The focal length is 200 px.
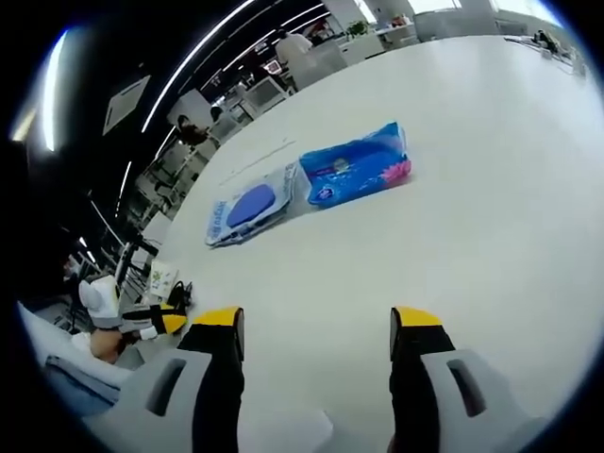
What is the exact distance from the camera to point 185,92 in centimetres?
349.7

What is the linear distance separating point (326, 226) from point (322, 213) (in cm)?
2.2

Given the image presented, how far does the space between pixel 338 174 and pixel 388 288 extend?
15.1 cm

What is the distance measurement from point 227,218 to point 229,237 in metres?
0.047

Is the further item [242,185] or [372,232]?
[242,185]

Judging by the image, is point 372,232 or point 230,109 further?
point 230,109

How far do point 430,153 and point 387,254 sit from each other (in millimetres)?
132

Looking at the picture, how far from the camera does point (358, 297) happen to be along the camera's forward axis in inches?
5.98

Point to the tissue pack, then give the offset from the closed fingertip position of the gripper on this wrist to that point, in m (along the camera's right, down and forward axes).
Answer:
(359,165), offset (0.045, -0.121, 0.102)

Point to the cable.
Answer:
(177, 294)

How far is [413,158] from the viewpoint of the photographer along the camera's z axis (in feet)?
0.665

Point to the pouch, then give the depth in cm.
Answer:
[247,205], 32.6 cm

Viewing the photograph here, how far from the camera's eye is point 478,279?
3.98 inches

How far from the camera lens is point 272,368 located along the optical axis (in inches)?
5.81

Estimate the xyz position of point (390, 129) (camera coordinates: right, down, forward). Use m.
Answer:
(0.090, -0.105, 0.202)

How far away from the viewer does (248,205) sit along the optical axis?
32.4 cm

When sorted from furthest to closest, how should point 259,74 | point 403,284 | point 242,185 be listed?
1. point 259,74
2. point 242,185
3. point 403,284

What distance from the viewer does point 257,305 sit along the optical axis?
8.11 inches

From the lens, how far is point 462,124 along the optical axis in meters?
0.184

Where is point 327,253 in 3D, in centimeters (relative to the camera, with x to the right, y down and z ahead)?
(1.4, 3.3, 19.7)
